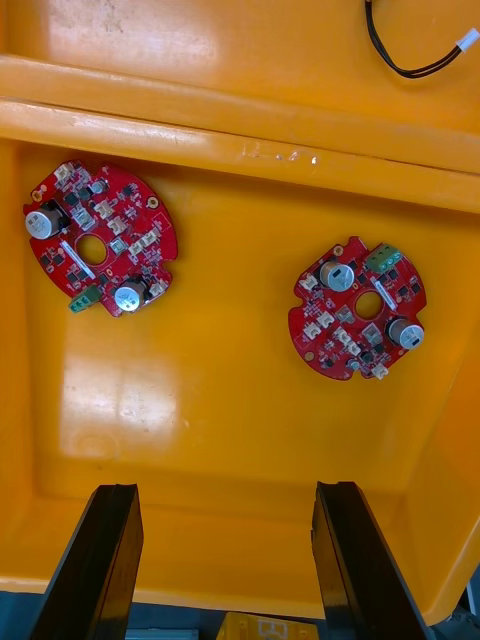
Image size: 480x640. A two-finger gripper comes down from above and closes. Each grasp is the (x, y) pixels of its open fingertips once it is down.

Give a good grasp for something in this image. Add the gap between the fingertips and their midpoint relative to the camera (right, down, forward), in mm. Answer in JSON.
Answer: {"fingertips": [[302, 367], [425, 301]], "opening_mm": 90, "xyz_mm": [87, 16, 260]}

